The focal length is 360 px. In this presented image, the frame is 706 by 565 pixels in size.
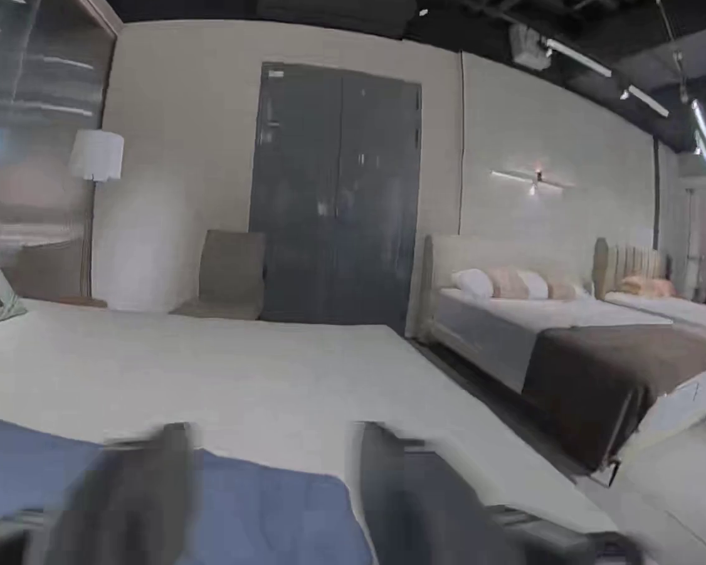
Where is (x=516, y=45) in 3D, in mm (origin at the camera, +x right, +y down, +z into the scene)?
(1896, -2476, 3084)

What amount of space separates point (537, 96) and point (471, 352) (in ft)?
9.553

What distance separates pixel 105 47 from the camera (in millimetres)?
2089

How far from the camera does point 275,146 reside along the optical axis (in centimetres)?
273.3

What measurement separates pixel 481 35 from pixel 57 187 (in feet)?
13.730

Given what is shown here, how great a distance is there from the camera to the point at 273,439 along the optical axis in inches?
22.51

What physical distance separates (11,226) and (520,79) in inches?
180.97

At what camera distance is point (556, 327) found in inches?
68.52

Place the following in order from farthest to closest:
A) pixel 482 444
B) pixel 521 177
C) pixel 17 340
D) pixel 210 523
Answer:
1. pixel 521 177
2. pixel 17 340
3. pixel 482 444
4. pixel 210 523

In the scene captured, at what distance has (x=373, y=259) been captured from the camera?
3.086m

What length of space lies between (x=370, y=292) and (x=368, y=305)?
117mm

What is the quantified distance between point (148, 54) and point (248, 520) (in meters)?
3.408

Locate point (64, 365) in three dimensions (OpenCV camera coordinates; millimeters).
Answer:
(-689, 213, 654)

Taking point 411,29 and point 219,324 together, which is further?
point 411,29

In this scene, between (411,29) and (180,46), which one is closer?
(180,46)

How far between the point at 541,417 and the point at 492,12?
2.864 meters

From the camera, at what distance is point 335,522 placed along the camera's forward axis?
0.394 metres

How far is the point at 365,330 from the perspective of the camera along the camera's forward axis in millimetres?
1393

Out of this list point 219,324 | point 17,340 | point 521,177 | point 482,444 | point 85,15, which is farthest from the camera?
point 521,177

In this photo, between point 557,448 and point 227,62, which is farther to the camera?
point 227,62

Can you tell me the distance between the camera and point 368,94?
9.397 feet

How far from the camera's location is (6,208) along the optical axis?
1292 mm

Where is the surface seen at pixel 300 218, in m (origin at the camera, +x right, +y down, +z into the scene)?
(-0.422, -0.526, 2.872)
